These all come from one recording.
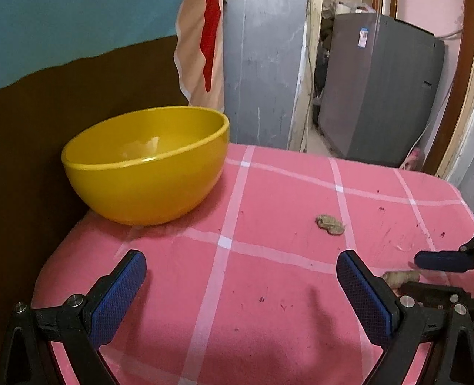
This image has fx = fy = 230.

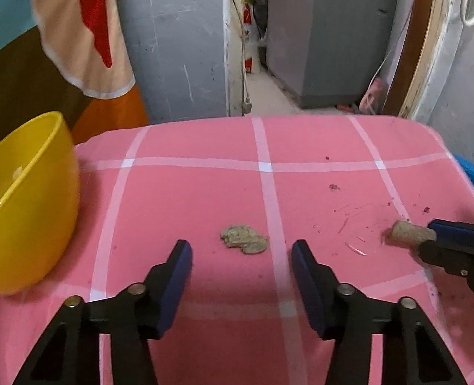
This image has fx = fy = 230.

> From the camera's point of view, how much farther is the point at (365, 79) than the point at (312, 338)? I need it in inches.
32.6
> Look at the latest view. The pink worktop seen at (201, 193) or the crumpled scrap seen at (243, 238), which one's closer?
crumpled scrap
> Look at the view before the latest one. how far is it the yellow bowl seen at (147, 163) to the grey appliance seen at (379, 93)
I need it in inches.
42.8
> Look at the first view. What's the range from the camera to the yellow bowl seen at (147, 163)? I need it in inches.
4.4
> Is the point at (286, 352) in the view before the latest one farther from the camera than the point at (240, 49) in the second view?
Nope.
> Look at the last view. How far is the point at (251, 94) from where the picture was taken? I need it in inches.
45.6
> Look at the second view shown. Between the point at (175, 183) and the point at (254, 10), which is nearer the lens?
point at (175, 183)
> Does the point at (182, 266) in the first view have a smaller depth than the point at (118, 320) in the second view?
Nope.
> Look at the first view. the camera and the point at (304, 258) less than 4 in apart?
Nope.
